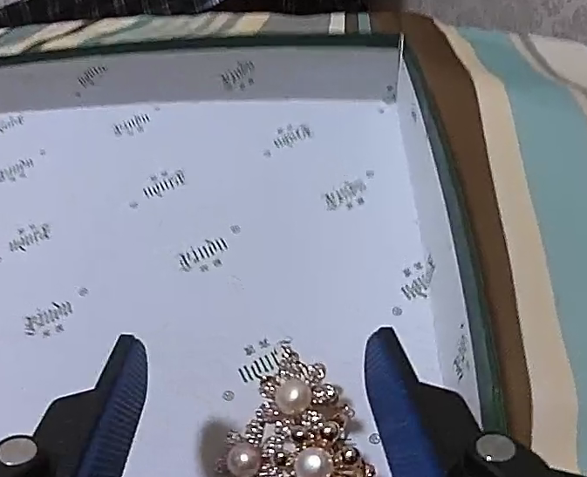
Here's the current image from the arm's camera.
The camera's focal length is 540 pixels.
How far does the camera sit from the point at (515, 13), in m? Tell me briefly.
Seen from the camera, the point at (515, 13) lies at a depth of 0.713 meters.
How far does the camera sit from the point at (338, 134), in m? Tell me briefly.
Seen from the camera, the point at (338, 134) lies at a depth of 0.230 meters.
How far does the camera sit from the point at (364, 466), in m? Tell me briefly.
Seen from the camera, the point at (364, 466) lies at a depth of 0.121 meters.
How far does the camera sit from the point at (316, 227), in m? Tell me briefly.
Seen from the camera, the point at (316, 227) lies at a depth of 0.195 meters.
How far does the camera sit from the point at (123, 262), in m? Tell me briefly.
Seen from the camera, the point at (123, 262) lies at a depth of 0.186 meters.
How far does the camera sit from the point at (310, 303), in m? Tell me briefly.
Seen from the camera, the point at (310, 303) lies at a depth of 0.173 meters.
